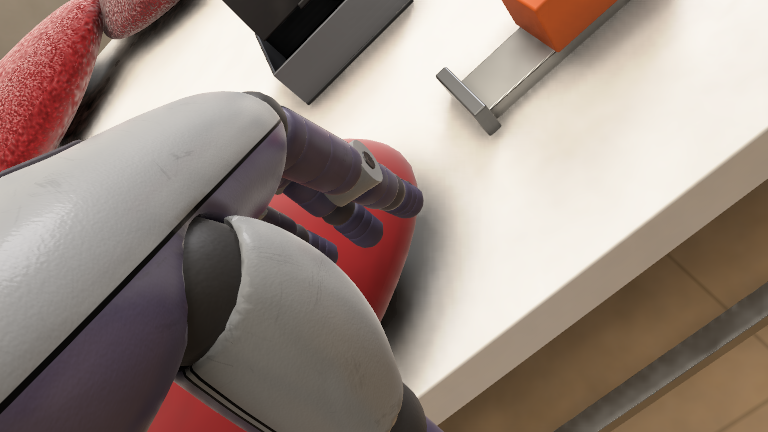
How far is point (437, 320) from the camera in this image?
13.83 inches

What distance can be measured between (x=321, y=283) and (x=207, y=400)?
2.6cm

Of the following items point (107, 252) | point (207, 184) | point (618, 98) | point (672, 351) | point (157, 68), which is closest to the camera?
point (107, 252)

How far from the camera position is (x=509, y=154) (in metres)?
0.378

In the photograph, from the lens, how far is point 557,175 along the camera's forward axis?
34.6 cm

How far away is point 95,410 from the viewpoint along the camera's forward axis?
5.7 cm

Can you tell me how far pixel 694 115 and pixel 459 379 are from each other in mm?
216

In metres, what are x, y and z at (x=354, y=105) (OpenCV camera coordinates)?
(-0.030, -0.113, 0.528)

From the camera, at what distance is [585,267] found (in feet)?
1.005

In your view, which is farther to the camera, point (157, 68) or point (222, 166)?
point (157, 68)

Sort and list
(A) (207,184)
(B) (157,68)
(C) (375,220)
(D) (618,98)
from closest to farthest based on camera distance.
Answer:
(A) (207,184) → (C) (375,220) → (D) (618,98) → (B) (157,68)

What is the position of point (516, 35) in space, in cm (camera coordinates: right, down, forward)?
(10.6, -14.4, 41.3)

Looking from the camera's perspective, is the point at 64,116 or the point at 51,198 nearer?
the point at 51,198

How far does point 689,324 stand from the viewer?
1030mm

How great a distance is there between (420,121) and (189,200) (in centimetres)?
38.6

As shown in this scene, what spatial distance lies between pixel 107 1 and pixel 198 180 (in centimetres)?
118.9

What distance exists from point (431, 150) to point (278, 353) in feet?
1.184

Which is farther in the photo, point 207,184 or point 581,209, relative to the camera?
point 581,209

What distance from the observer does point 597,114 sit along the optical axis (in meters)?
0.349

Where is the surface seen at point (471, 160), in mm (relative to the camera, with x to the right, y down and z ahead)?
(67, -43, 398)

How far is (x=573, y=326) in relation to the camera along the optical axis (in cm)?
116.6

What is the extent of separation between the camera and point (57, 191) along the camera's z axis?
0.068 meters

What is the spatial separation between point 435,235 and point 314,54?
0.879 ft
